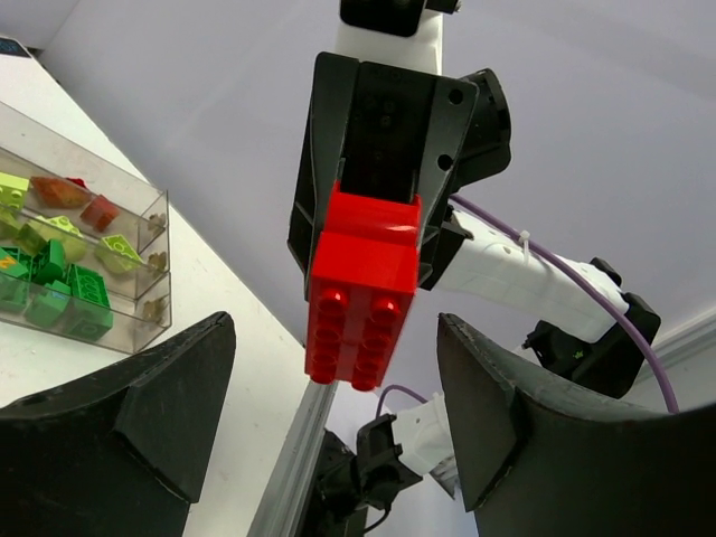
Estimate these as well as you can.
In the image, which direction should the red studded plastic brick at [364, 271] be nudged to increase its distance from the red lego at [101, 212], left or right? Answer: right
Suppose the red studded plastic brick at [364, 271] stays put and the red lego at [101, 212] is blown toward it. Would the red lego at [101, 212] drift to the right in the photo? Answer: yes
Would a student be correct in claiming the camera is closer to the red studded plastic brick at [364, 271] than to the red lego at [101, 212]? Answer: yes
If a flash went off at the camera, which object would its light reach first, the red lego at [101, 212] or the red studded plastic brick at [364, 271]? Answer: the red studded plastic brick
